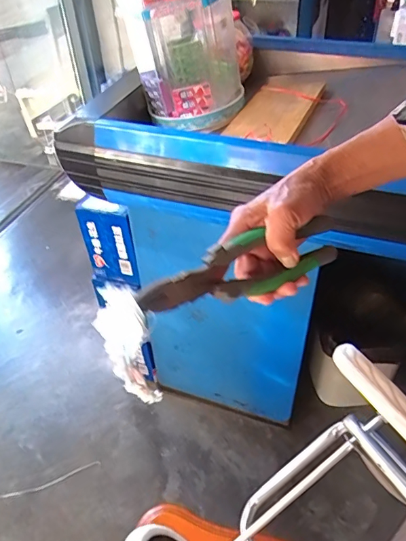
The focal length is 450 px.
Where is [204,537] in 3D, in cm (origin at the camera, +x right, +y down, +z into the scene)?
(0.2, 39.3, 66.4)

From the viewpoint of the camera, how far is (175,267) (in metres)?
0.955

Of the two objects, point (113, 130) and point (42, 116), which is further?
point (42, 116)

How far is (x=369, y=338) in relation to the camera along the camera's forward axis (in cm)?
110.5

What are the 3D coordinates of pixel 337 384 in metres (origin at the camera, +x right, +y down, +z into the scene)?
(0.358, 0.305, 1.203)

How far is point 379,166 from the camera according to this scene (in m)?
0.422

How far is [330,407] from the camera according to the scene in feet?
4.138

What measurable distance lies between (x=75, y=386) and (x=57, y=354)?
154 millimetres

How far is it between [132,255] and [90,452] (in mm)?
589

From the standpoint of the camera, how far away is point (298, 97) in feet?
2.935

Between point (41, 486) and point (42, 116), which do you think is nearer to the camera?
point (41, 486)

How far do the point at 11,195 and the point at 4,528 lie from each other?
145.3cm

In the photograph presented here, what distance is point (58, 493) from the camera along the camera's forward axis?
113.9cm

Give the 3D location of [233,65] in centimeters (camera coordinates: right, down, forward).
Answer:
(6.3, -42.2, 91.5)

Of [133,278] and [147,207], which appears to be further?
[133,278]

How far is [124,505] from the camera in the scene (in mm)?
1119

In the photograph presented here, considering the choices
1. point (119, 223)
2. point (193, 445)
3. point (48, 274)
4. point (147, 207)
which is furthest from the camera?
point (48, 274)

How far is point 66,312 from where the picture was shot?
157.7cm

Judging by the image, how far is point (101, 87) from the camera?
2143mm

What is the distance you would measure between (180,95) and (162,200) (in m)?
0.234

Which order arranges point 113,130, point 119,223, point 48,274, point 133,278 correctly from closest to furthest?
1. point 113,130
2. point 119,223
3. point 133,278
4. point 48,274

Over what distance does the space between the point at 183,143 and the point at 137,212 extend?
202mm

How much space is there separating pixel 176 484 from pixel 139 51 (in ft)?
3.373
